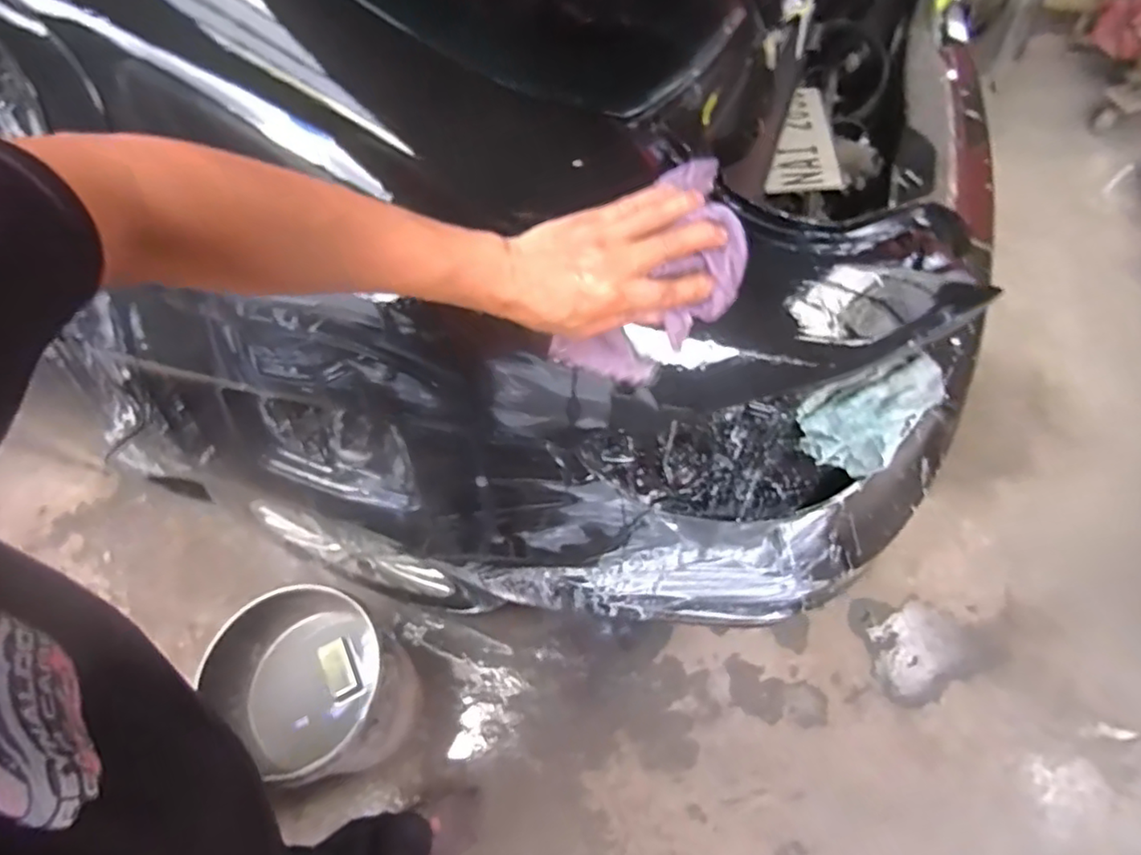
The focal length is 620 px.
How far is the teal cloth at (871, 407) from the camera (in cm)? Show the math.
Edge pixels: (802, 449), (947, 394)
True size: about 16.2 cm
Size in pixels = sqrt((947 - 802)^2 + (449 - 394)^2) = 155 px
Distance from the camera = focal length * true size / size in pixels = 620 * 16.2 / 155 = 64.8 cm
